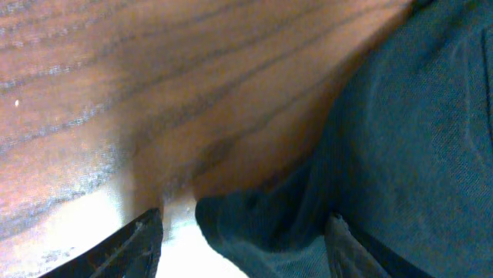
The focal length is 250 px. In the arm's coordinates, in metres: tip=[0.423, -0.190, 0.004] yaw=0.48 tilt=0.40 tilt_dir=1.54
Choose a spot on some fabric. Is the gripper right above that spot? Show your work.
Fabric: pixel (396, 173)
Where the gripper would land: (241, 224)
Gap right in the picture: about 0.067 m
Gap up in the picture: about 0.019 m
Picture right, in the arm's axes = (cos(yaw), sin(yaw)) = (cos(0.48), sin(0.48)) = (0.887, 0.462)
Picture up, in the arm's axes = (-sin(yaw), cos(yaw)) = (-0.462, 0.887)
Move = gap right * picture right + gap up * picture up = 0.067 * (0.887, 0.462) + 0.019 * (-0.462, 0.887) = (0.051, 0.048) m
New position = tip + move = (0.423, -0.190) + (0.051, 0.048) = (0.474, -0.142) m
Distance to move = sqrt(0.051^2 + 0.048^2) = 0.070 m
Lined up (within 0.02 m)? 0.070 >= 0.02, so no
